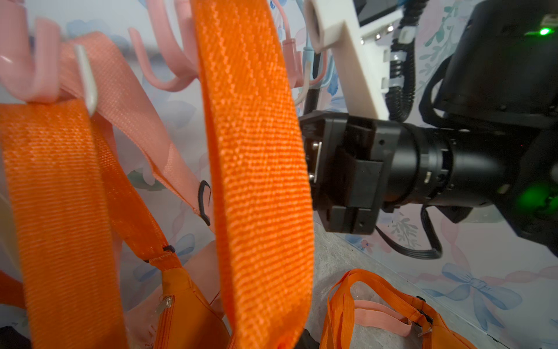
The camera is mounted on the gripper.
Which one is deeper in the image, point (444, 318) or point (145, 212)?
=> Point (444, 318) is the more distant one.
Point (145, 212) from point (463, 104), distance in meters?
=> About 0.248 m apart.
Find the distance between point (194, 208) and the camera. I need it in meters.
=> The camera is 0.193 m from point (194, 208).
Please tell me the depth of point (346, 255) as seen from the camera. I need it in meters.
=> Looks like 0.632 m.
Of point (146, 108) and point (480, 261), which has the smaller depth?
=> The closer one is point (146, 108).
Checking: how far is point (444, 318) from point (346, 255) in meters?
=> About 0.263 m.
